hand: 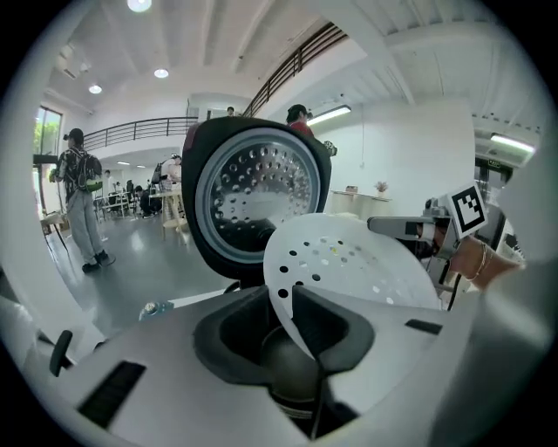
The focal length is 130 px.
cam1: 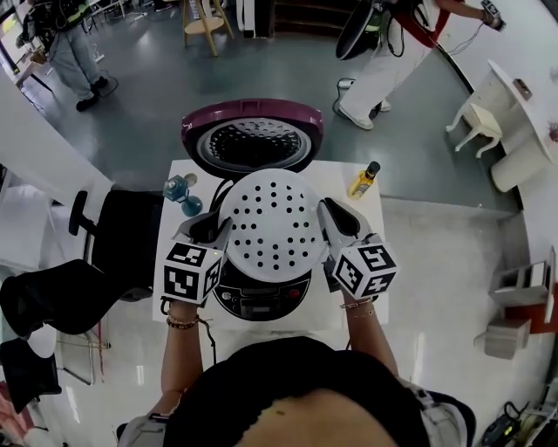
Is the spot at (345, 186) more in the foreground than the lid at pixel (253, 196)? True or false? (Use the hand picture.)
False.
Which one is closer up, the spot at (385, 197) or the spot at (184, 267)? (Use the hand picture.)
The spot at (184, 267).
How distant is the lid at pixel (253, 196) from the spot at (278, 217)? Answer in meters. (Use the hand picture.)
0.07 metres.
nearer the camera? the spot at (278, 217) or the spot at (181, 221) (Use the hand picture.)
The spot at (278, 217).
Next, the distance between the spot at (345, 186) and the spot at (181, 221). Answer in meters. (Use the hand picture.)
3.11 metres.
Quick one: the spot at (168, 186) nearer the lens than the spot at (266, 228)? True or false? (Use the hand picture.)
False.
